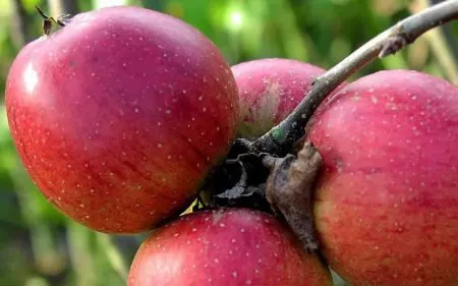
So how far is the red apple at (x=120, y=116) from pixel (x=228, y=186), in centimetres? Round it. Number only.
5
Need depth of the red apple at (x=120, y=116) from the camera. I need it in centimetres. Round it. Number only.
38
Roughly how far is pixel (x=329, y=161) from pixel (x=265, y=169) in the actual scene, in centimetres? Round it. Number only.
3
Find the distance between pixel (x=299, y=193) and the camera. I need it in centimetres. Round it. Number only.
39
the camera and pixel (x=228, y=186) less than 20 cm apart? Reply YES or NO.
NO
Camera-to-pixel (x=329, y=161) range, in centimetres? Round it. Number only.
39
